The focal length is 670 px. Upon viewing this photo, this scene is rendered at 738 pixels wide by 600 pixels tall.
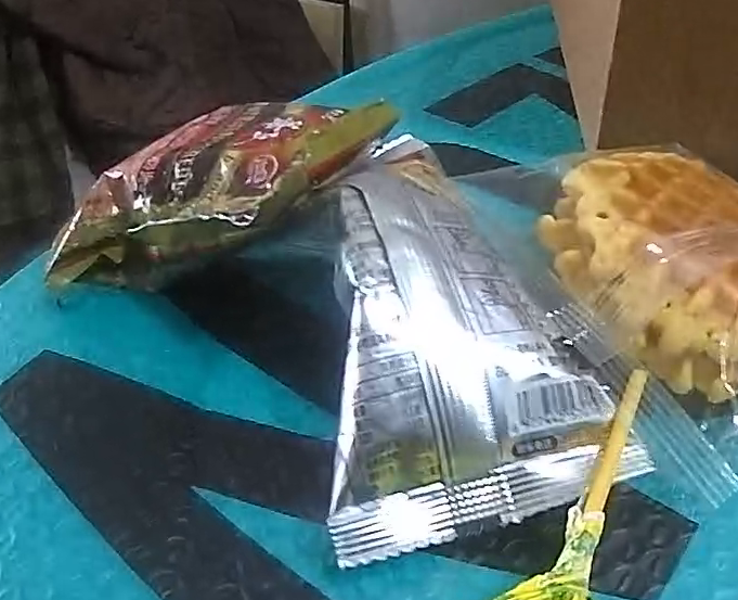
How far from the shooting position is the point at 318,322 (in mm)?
187

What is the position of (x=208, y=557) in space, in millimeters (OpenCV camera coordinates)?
(-37, 53, 135)

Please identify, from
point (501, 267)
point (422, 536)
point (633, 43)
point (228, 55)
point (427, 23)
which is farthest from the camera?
point (427, 23)

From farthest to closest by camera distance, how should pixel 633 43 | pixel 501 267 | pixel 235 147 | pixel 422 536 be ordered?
pixel 633 43 > pixel 235 147 > pixel 501 267 > pixel 422 536

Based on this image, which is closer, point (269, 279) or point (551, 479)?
point (551, 479)

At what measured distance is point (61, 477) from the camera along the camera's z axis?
0.150 metres

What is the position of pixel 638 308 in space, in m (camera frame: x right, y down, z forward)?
(0.059, 0.001, 0.139)

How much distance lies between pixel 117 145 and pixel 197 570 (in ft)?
2.095

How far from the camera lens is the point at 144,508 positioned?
14.5 centimetres

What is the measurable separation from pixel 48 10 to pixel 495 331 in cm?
63.4

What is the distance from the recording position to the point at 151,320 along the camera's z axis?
0.191 metres

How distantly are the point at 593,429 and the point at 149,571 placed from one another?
101 mm

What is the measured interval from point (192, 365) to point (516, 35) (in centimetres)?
26.3

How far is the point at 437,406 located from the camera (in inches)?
5.03

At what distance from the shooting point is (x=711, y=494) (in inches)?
5.20

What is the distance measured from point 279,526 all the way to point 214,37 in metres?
0.729

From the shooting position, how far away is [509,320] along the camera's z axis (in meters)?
0.137

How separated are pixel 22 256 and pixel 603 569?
648 millimetres

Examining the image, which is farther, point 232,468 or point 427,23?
point 427,23

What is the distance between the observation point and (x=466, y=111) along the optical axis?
0.275 metres

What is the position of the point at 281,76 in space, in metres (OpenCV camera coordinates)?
(-0.122, -0.287, 0.819)

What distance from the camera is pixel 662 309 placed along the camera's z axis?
0.138m

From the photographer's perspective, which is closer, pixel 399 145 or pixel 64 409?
pixel 64 409
